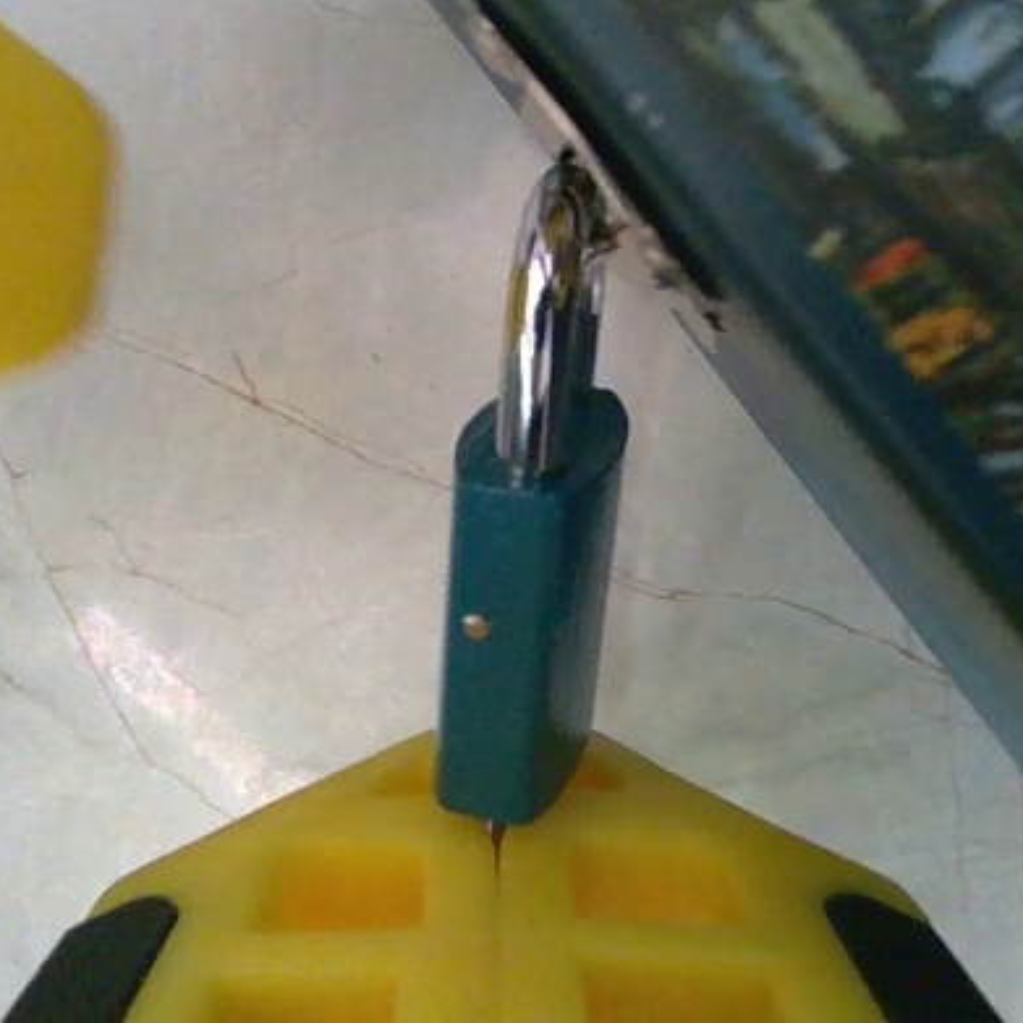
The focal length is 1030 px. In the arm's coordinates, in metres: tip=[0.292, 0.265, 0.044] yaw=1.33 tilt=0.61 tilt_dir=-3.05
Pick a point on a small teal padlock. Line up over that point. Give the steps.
Small teal padlock: pixel (532, 605)
Going straight down, the gripper lands at: (557, 717)
Gap right in the picture ≈ 0.009 m, ignoring height (the point only appears left of the landing spot because of the viewpoint)
Gap up in the picture ≈ 0.019 m
Picture right, in the arm's axes = (cos(yaw), sin(yaw)) = (cos(1.33), sin(1.33)) = (0.238, 0.971)
Picture up, in the arm's axes = (-sin(yaw), cos(yaw)) = (-0.971, 0.238)
Move = gap right × picture right + gap up × picture up = 0.009 × (0.238, 0.971) + 0.019 × (-0.971, 0.238) = (-0.016, 0.013) m
Goal = tip + move = (0.292, 0.265) + (-0.016, 0.013) = (0.276, 0.278) m
Length of the move = √((-0.016)² + 0.013²) = 0.021 m
Lined up to begin with (within 0.02 m)? 0.021 ≥ 0.02, so no
